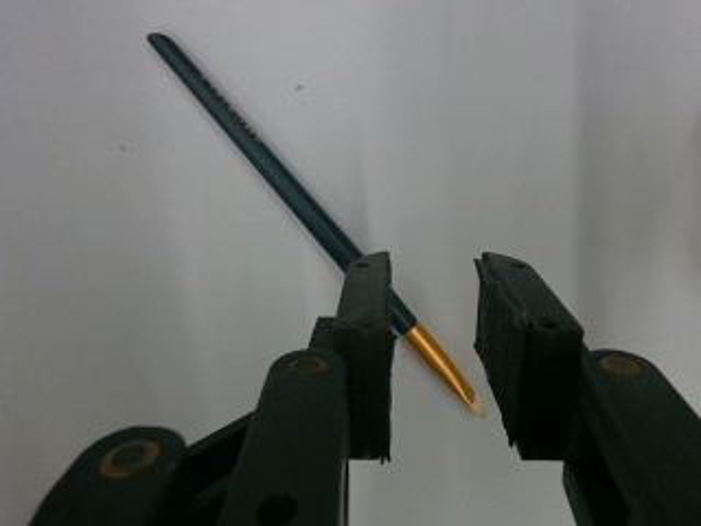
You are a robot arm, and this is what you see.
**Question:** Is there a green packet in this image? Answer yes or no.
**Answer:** no

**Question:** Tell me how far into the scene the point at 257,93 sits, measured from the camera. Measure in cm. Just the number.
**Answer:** 13.8

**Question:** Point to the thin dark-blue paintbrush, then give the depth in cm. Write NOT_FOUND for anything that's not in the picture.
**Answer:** 292,196, 14.0 cm

